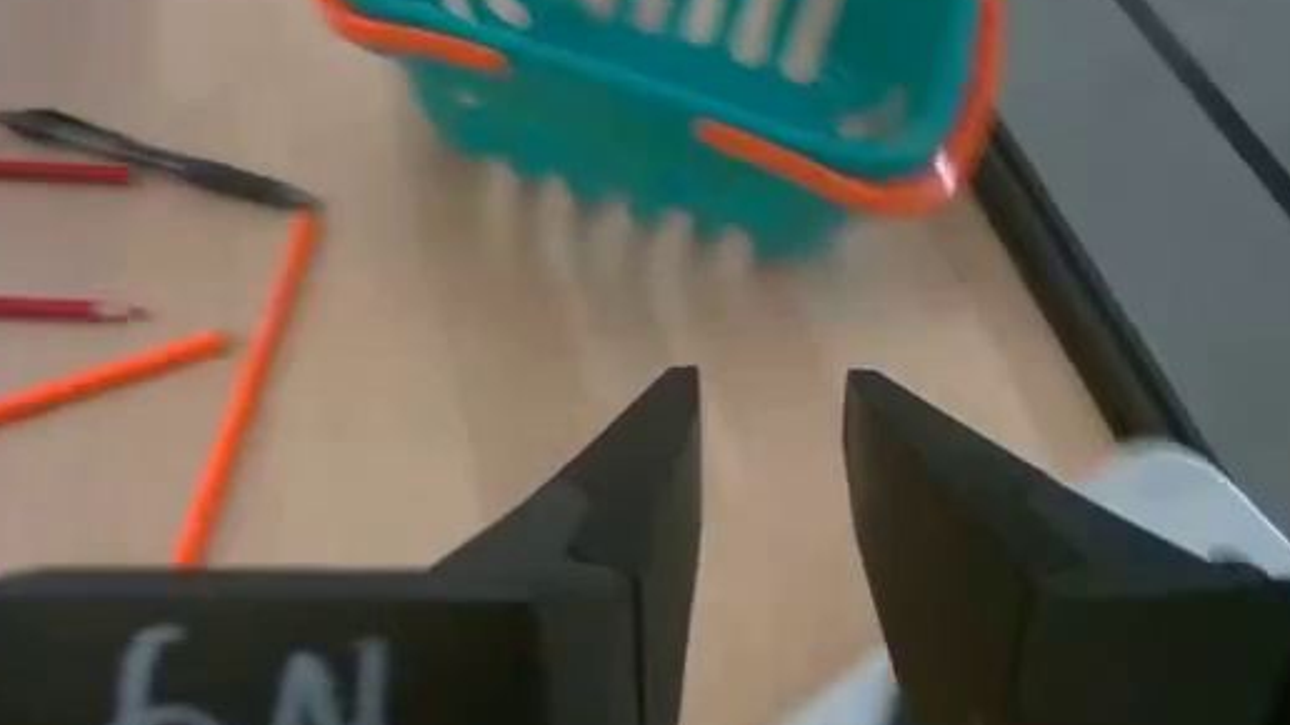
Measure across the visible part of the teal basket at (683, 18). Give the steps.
Physical size ~ 21.8 cm
Opposite edges: (371, 50), (996, 50)
Apparent size = 996 - 371 = 625 px
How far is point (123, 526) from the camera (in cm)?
26.7
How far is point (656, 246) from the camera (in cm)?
34.1
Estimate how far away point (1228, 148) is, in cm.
150.4
